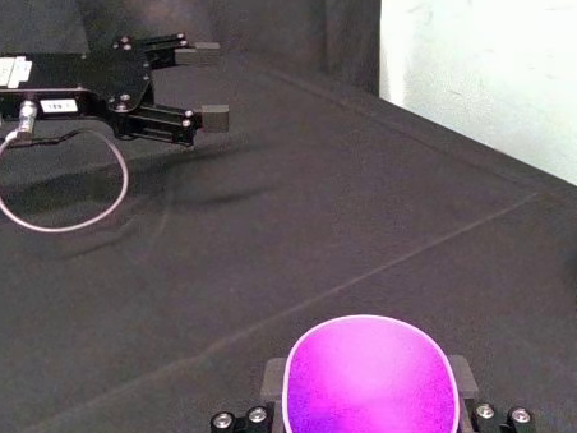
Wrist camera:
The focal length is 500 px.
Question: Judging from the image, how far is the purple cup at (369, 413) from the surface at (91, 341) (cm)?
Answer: approximately 19.3 cm

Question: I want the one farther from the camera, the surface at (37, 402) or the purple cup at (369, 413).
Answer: the surface at (37, 402)

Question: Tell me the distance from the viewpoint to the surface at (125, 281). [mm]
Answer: approximately 348 mm

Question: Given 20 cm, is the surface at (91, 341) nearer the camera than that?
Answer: no

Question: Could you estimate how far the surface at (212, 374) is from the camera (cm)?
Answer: approximately 27.3 cm

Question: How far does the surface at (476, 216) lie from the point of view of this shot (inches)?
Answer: approximately 15.2 in

